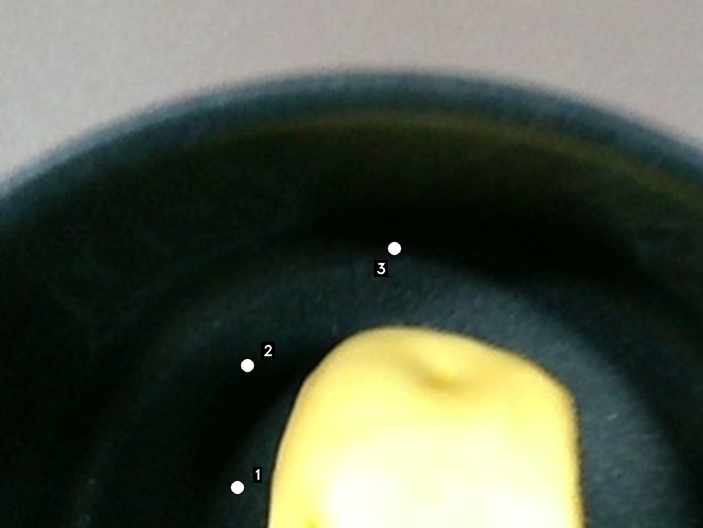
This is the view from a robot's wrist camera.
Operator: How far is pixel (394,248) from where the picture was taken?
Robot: 19.6 centimeters
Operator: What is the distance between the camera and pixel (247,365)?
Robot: 20.5 centimeters
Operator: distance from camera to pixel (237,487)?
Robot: 20.4 centimeters
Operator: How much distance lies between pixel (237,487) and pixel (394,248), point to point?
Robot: 6.1 centimeters
